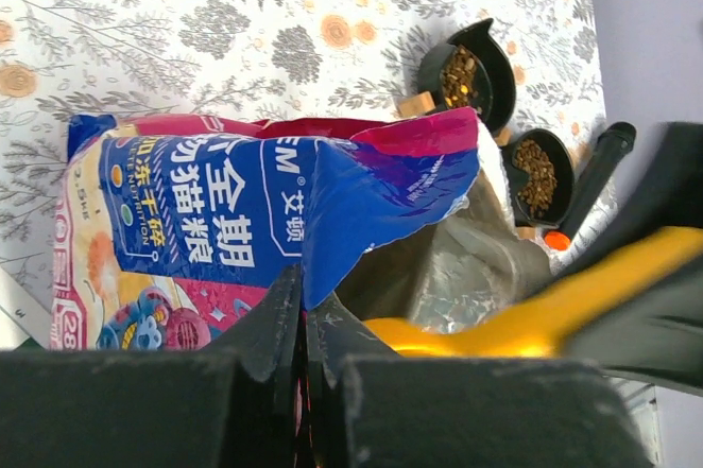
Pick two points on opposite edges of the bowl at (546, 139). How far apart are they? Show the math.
True size ≈ 13.1 cm
Edges: (531, 129), (550, 227)
Apparent size = √((550 - 531)² + (227 - 129)²) = 100 px
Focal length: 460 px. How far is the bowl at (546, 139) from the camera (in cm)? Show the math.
Depth = focal length × true size / apparent size = 460 × 13.1 / 100 = 60.3 cm
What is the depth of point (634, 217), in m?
0.190
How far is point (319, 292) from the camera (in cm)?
11.5
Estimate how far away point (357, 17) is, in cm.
52.2
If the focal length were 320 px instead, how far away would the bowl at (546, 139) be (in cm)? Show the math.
Depth = focal length × true size / apparent size = 320 × 13.1 / 100 = 41.9 cm
